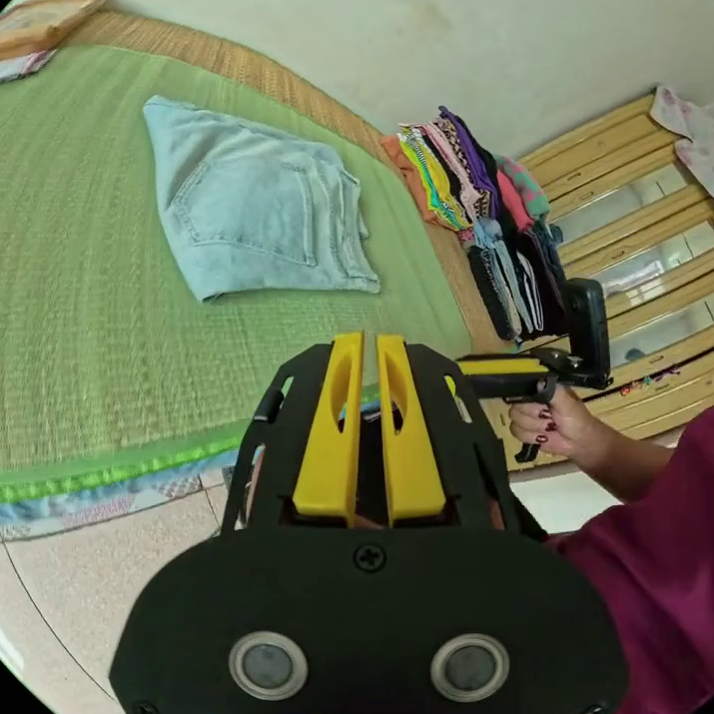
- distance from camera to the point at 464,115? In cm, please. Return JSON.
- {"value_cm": 101.6}
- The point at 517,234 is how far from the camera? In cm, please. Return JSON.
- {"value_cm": 110.9}
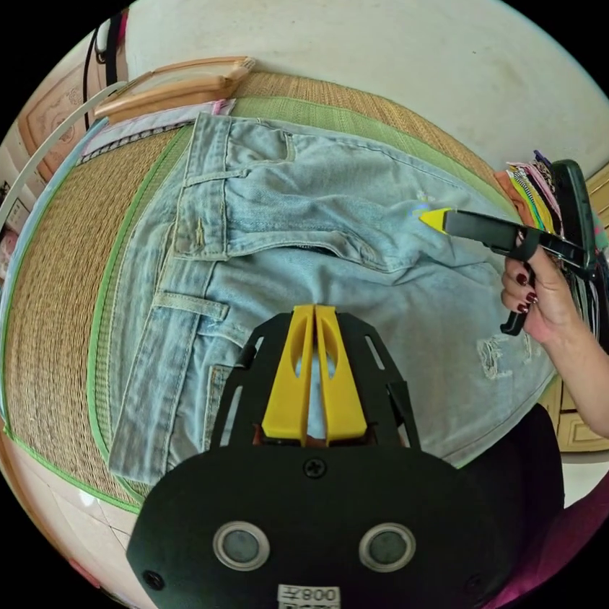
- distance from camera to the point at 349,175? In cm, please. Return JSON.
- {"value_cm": 26.9}
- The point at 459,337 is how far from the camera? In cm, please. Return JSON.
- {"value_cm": 24.2}
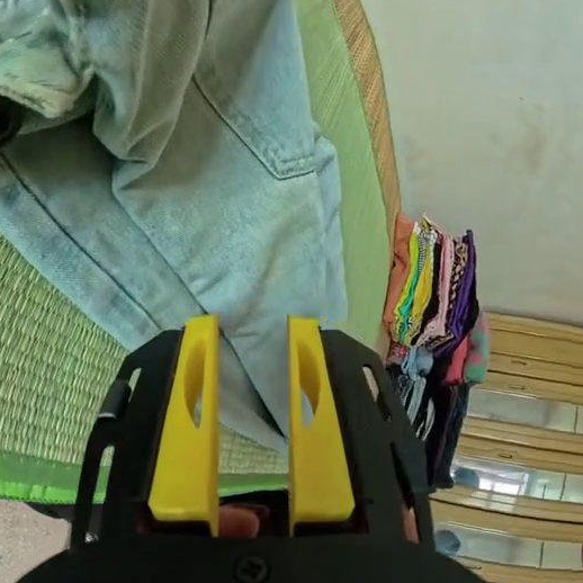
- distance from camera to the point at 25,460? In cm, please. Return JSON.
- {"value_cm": 12.3}
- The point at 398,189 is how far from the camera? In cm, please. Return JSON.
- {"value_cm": 123.0}
